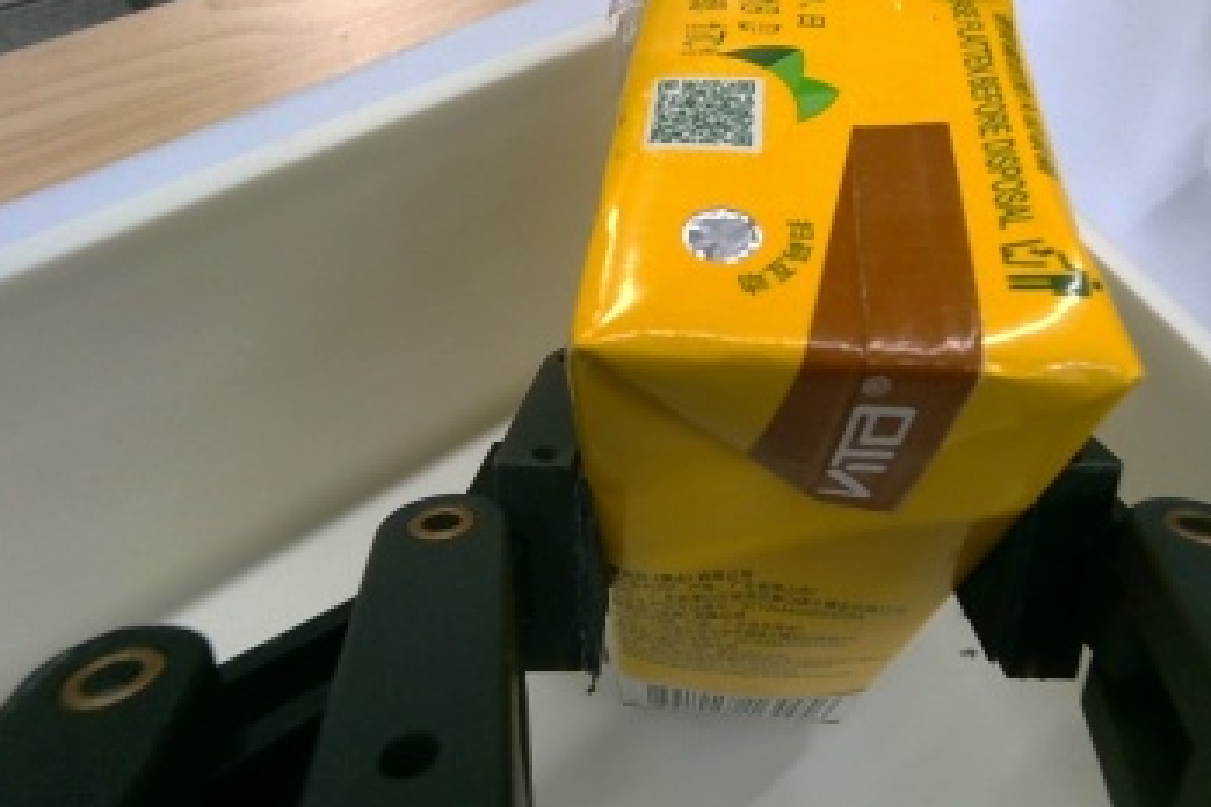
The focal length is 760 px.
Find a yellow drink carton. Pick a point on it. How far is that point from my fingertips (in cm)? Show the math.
Where the fingertips would meet: at (760, 403), depth ~ 11.2 cm
Yellow drink carton: at (826, 373), depth ~ 5.9 cm
Ahead = object depth - fingertip depth = 5.9 - 11.2 = -5.3 cm
Right of the fingertips ~ 0.1 cm
Down from the fingertips ~ -0.3 cm
Straight-line distance = sqrt(ahead**2 + right**2 + down**2) = sqrt((-5.3)**2 + 0.1**2 + (-0.3)**2) = 5.3 cm
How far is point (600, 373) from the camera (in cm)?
6.0
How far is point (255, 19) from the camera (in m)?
0.238
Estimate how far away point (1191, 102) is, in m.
0.245
